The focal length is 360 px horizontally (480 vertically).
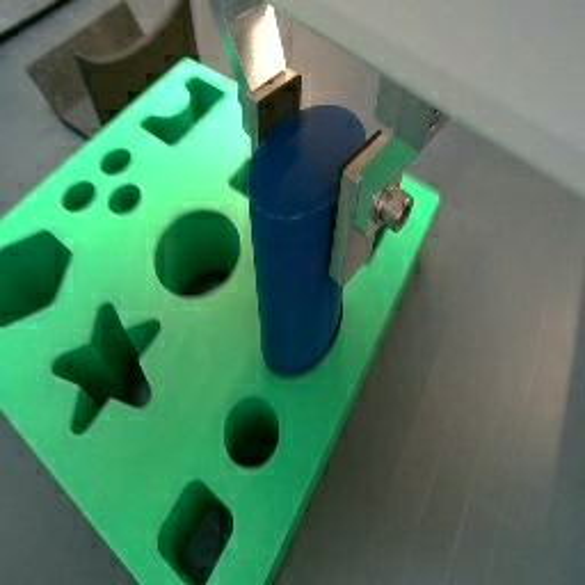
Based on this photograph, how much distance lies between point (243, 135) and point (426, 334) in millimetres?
169

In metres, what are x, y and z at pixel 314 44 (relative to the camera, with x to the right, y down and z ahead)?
(0.033, -0.217, 0.411)

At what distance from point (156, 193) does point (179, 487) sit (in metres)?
0.145

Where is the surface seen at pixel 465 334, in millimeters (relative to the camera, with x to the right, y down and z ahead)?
(125, 21, 248)

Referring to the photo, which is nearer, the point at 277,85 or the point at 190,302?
the point at 277,85

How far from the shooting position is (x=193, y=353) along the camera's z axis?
18.7cm

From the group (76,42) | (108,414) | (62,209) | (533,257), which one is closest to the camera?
(108,414)

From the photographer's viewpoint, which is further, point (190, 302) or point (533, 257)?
point (533, 257)

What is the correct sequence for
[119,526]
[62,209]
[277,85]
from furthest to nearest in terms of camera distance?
[62,209] → [119,526] → [277,85]

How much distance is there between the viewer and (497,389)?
0.231 meters

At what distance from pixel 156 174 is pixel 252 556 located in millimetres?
188

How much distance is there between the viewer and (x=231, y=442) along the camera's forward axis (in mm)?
182

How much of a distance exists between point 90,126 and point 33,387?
0.754ft

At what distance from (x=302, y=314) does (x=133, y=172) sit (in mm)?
163

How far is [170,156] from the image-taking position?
0.828ft

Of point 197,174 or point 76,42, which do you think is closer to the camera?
point 197,174

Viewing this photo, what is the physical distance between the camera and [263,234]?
124 mm

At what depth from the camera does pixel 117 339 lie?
216mm

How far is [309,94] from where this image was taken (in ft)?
1.209

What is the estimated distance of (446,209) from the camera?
0.300m

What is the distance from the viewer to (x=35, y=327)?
19.3 cm

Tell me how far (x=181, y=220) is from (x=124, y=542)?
0.140 meters

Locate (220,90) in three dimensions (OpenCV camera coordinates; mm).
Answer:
(-52, -124, 287)
